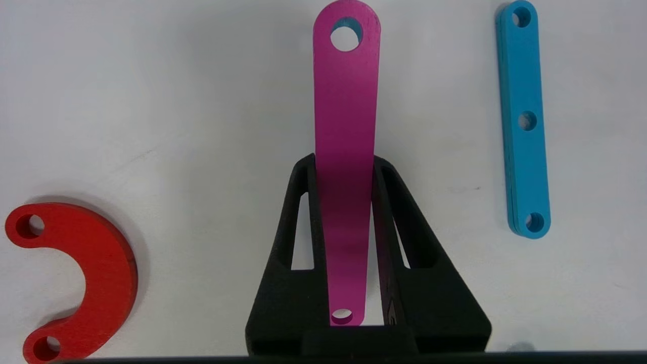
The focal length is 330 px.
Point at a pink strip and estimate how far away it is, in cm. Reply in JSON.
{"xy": [347, 100], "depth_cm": 10.8}
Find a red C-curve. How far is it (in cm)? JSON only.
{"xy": [95, 268], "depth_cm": 13.6}
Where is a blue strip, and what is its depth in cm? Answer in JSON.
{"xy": [526, 122], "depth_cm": 16.2}
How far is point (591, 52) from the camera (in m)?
0.172
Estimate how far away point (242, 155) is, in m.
0.150
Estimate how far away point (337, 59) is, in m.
0.103
